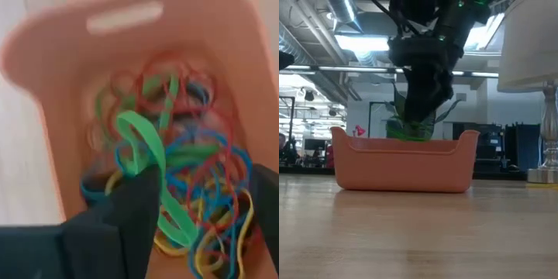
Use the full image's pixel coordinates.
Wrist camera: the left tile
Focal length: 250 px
Gripper-to-bin at x=32, y=70 alignment offset, please. No need to be exact. Answer: About 100 millimeters to the left and 41 millimeters up.
how far till the fingertips are even with the bin at x=32, y=70
No need to be exact. Answer: 64 millimeters ahead.
